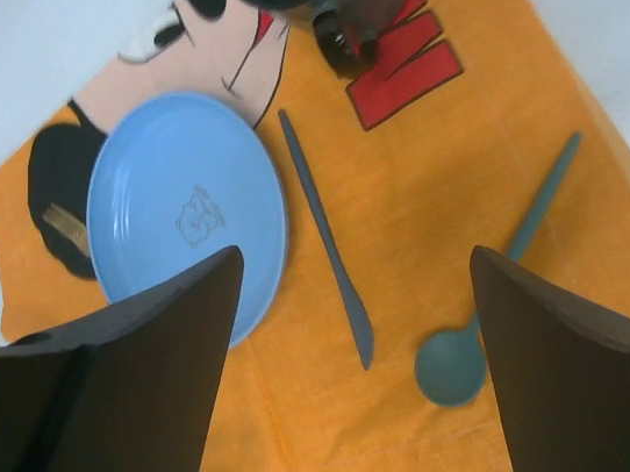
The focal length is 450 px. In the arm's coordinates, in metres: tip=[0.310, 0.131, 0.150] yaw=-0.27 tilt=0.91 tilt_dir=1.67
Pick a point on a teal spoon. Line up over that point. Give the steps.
Teal spoon: pixel (450, 362)
Spot straight below the gripper: (452, 216)
Error right in the image ≈ 0.001 m
Error up in the image ≈ -0.089 m
Image right, in the arm's axes = (cos(yaw), sin(yaw)) = (cos(-0.27), sin(-0.27)) = (0.964, -0.267)
Image up, in the arm's axes = (-sin(yaw), cos(yaw)) = (0.267, 0.964)
Move = error right * image right + error up * image up = 0.001 * (0.964, -0.267) + (-0.089) * (0.267, 0.964) = (-0.023, -0.086) m
Target = tip + move = (0.310, 0.131) + (-0.023, -0.086) = (0.287, 0.045) m
Distance to move = sqrt((-0.023)^2 + (-0.086)^2) = 0.089 m
Lined up already (within 0.02 m)? 0.089 >= 0.02, so no
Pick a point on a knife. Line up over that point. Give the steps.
Knife: pixel (357, 314)
Spot straight below the gripper: (452, 216)
Error right in the image ≈ -0.063 m
Error up in the image ≈ -0.068 m
Image right, in the arm's axes = (cos(yaw), sin(yaw)) = (cos(-0.27), sin(-0.27)) = (0.964, -0.267)
Image up, in the arm's axes = (-sin(yaw), cos(yaw)) = (0.267, 0.964)
Move = error right * image right + error up * image up = -0.063 * (0.964, -0.267) + (-0.068) * (0.267, 0.964) = (-0.079, -0.049) m
Target = tip + move = (0.310, 0.131) + (-0.079, -0.049) = (0.231, 0.082) m
Distance to move = sqrt((-0.079)^2 + (-0.049)^2) = 0.093 m
Lined up already (within 0.02 m)? 0.093 >= 0.02, so no
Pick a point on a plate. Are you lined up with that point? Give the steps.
Plate: pixel (186, 186)
Spot straight below the gripper: (452, 216)
Error right in the image ≈ -0.213 m
Error up in the image ≈ 0.017 m
Image right, in the arm's axes = (cos(yaw), sin(yaw)) = (cos(-0.27), sin(-0.27)) = (0.964, -0.267)
Image up, in the arm's axes = (-sin(yaw), cos(yaw)) = (0.267, 0.964)
Move = error right * image right + error up * image up = -0.213 * (0.964, -0.267) + 0.017 * (0.267, 0.964) = (-0.201, 0.073) m
Target = tip + move = (0.310, 0.131) + (-0.201, 0.073) = (0.109, 0.204) m
Distance to move = sqrt((-0.201)^2 + 0.073^2) = 0.214 m
Lined up (within 0.02 m)? 0.214 >= 0.02, so no
